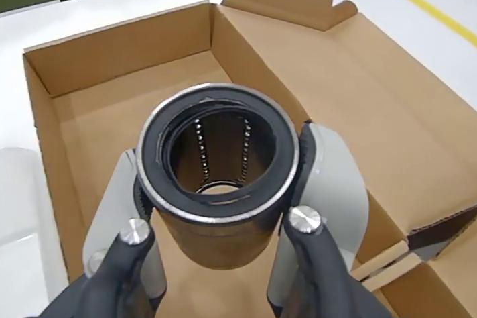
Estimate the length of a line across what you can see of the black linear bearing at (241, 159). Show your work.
Physical span ≈ 5.3 cm
Edges: (158, 212), (294, 126)
Span in the image = √((294 - 158)² + (212 - 126)²) = 161 px
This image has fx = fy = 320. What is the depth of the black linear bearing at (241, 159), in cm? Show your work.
Distance = focal length × physical span / span in the image = 320 × 5.3 / 161 = 10.5 cm
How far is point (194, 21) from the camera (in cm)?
38.4
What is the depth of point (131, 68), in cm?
39.0
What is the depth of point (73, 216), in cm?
25.7
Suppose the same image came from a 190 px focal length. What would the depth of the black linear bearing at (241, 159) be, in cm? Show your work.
Distance = focal length × physical span / span in the image = 190 × 5.3 / 161 = 6.3 cm
